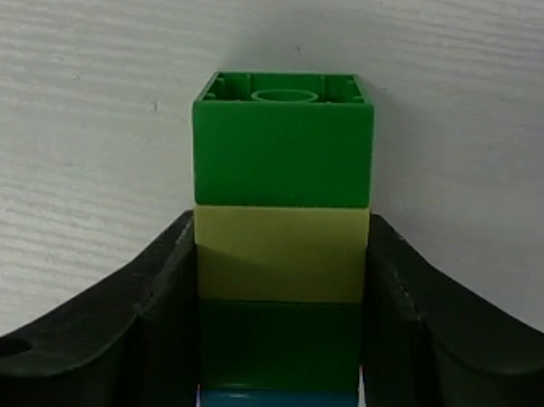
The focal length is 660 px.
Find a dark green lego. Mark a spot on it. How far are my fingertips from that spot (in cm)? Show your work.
Where the fingertips would meet: pixel (280, 227), depth ≈ 14.9 cm
Dark green lego: pixel (280, 138), depth ≈ 11.4 cm
Ahead = object depth - fingertip depth = 11.4 - 14.9 = -3.5 cm
Right of the fingertips ≈ 0.0 cm
Down from the fingertips ≈ -2.0 cm
Straight-line distance = sqrt(ahead^2 + right^2 + down^2) = sqrt((-3.5)^2 + 0.0^2 + (-2.0)^2) = 4.0 cm
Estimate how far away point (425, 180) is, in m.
0.148
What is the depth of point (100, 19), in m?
0.141
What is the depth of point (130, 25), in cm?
14.1
